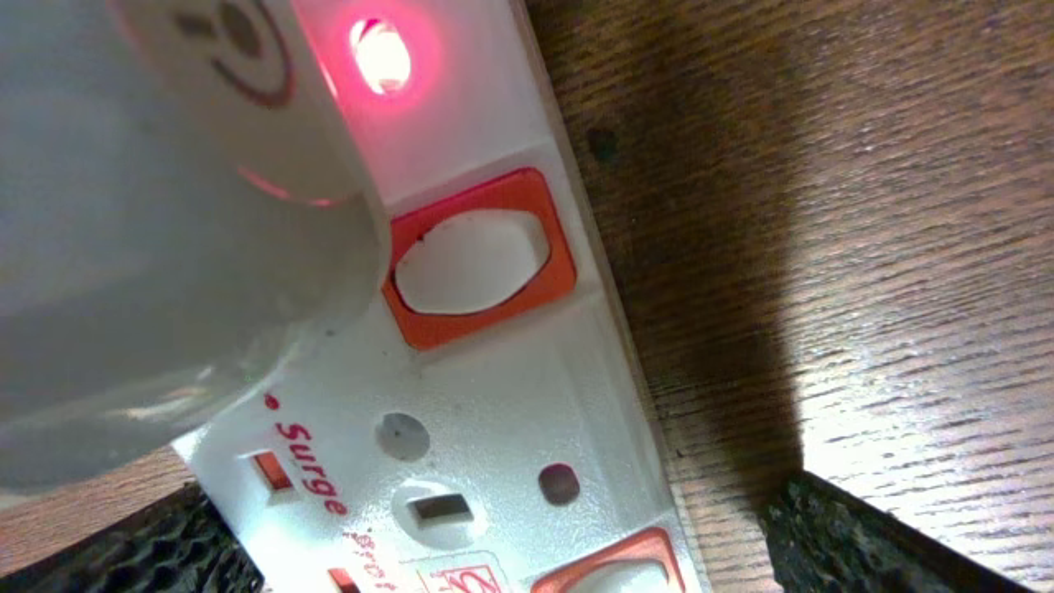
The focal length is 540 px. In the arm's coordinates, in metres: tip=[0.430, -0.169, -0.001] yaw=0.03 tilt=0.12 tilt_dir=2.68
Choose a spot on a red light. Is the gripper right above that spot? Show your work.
Red light: at (379, 48)
Where the gripper would land: (521, 490)
Offset right in the picture ≈ -0.013 m
Offset up in the picture ≈ 0.070 m
Picture right, in the arm's axes = (cos(yaw), sin(yaw)) = (cos(0.03), sin(0.03)) = (1.000, 0.030)
Picture up, in the arm's axes = (-sin(yaw), cos(yaw)) = (-0.030, 1.000)
Move = offset right × picture right + offset up × picture up = -0.013 × (1.000, 0.030) + 0.070 × (-0.030, 1.000) = (-0.015, 0.070) m
Goal = tip + move = (0.430, -0.169) + (-0.015, 0.070) = (0.415, -0.099) m
Length of the move = √((-0.015)² + 0.070²) = 0.072 m
Lined up (within 0.02 m)? 0.072 ≥ 0.02, so no
